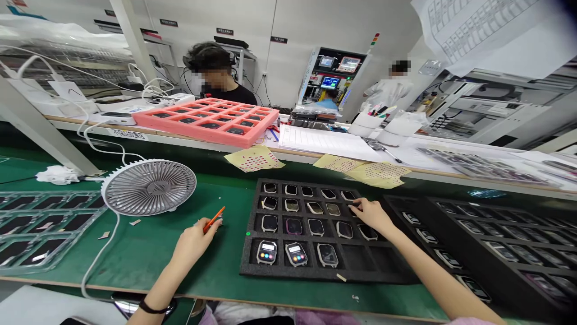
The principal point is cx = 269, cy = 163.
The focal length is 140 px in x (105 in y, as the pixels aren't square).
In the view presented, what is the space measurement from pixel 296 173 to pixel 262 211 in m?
0.50

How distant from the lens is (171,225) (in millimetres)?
390

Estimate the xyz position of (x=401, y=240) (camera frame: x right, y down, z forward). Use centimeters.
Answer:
(28.3, 21.9, 30.7)

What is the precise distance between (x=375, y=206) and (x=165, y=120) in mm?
618

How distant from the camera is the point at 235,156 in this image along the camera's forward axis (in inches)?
16.48

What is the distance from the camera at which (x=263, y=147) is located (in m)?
0.37

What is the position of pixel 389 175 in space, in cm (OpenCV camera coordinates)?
(36.1, 4.9, 43.4)

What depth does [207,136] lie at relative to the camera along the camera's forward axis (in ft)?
1.15

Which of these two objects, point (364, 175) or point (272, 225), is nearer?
point (272, 225)

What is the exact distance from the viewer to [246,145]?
0.34 metres

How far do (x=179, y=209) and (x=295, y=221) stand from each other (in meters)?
0.34

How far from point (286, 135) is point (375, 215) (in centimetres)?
36.9

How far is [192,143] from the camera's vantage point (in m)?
0.40

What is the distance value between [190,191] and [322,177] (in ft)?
2.42

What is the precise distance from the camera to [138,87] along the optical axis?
0.52 m

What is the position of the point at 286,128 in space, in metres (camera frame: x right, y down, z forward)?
(0.057, -0.163, 0.505)

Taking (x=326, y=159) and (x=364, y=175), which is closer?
(x=326, y=159)

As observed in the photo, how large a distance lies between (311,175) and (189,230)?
70.8 cm

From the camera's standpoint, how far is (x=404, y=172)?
0.42m

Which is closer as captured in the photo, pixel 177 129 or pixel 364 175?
pixel 177 129

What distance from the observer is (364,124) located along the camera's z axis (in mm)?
535
